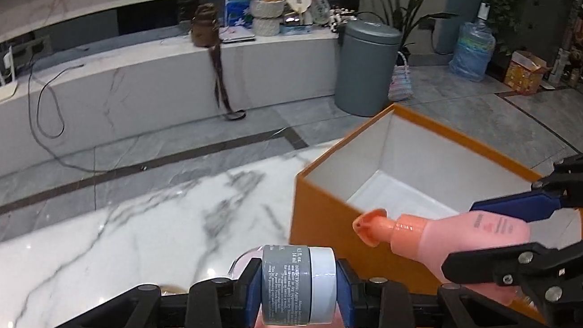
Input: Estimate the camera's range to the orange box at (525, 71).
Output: about 1.98 m
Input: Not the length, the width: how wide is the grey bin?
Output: about 0.23 m
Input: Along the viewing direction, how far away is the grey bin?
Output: about 1.26 m
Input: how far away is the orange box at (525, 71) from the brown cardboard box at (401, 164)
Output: about 2.31 m
